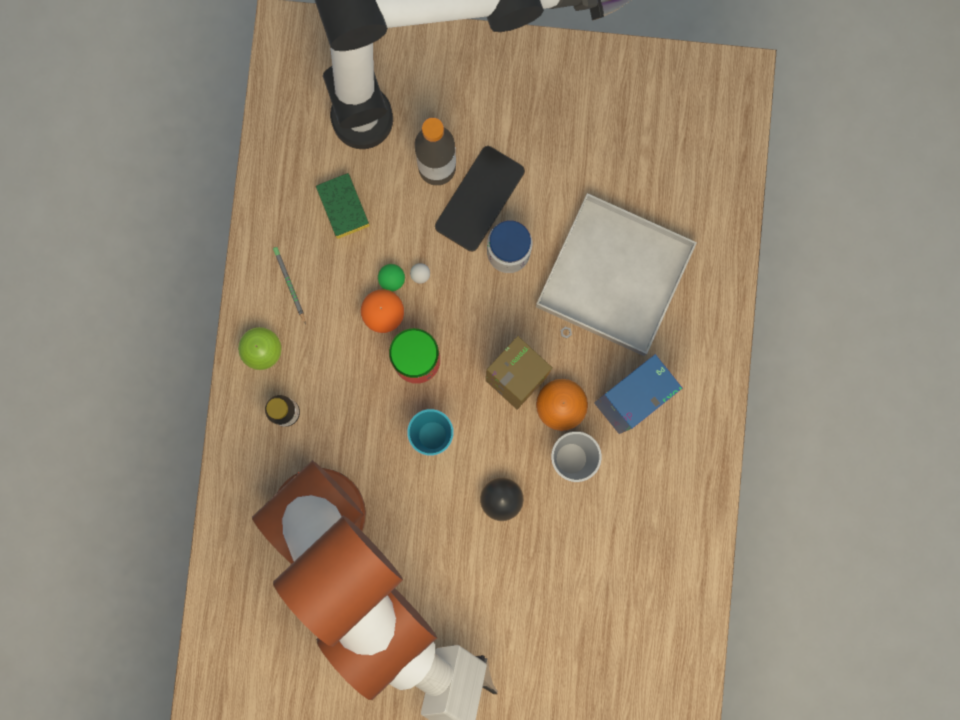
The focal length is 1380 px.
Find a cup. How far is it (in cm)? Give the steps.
Pixel: (430, 432)
Opposite edges: (414, 448), (446, 416)
Size in the image = √((446 - 414)² + (448 - 416)²) = 45 px
True size ≈ 6.8 cm
Depth = focal length · true size / size in the image = 1380 · 6.8 / 45 = 208.5 cm
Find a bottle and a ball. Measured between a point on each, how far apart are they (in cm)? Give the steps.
Bottle: at (435, 153), depth ≈ 200.5 cm
Ball: at (501, 499), depth ≈ 205.6 cm
Difference in the image plane ≈ 51.7 cm
Depth difference = 205.6 - 200.5 = 5.1 cm
Straight-line distance = √(difference in the image plane² + depth difference²) = √(51.7² + 5.1²) = 52.0 cm
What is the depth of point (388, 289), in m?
2.124
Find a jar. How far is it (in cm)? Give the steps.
Pixel: (509, 246)
Opposite edges: (509, 220), (509, 272)
Size in the image = 272 - 220 = 52 px
True size ≈ 8.0 cm
Depth = focal length · true size / size in the image = 1380 · 8.0 / 52 = 212.3 cm
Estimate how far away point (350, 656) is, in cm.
175.3
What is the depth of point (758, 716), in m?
2.809
